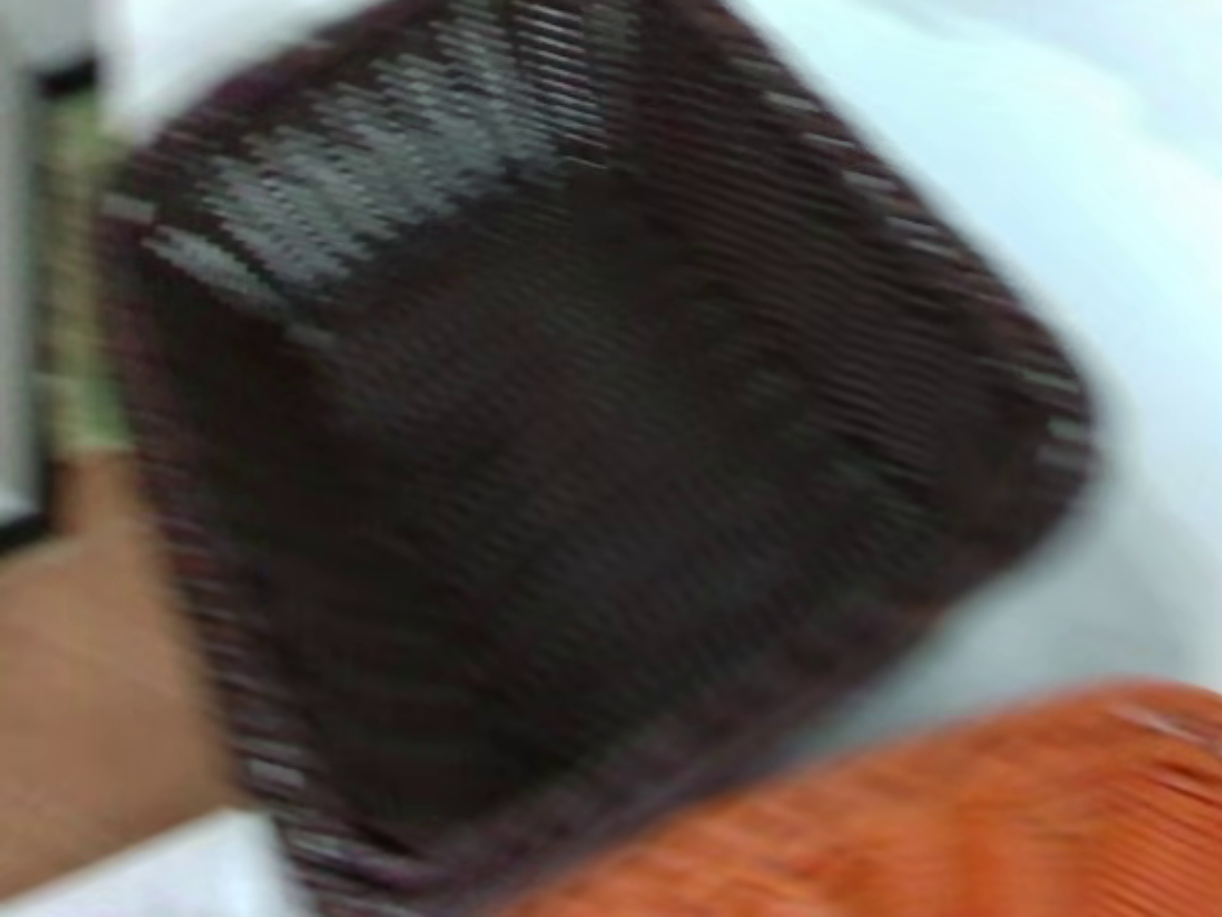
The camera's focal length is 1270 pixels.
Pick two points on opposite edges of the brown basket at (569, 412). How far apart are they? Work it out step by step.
True size ≈ 20.6 cm
Edge pixels: (179, 584), (926, 207)
Size in pixels = √((926 - 179)² + (584 - 207)²) = 837 px
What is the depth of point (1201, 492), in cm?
36.5
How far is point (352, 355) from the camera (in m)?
0.45
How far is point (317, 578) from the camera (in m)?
0.34
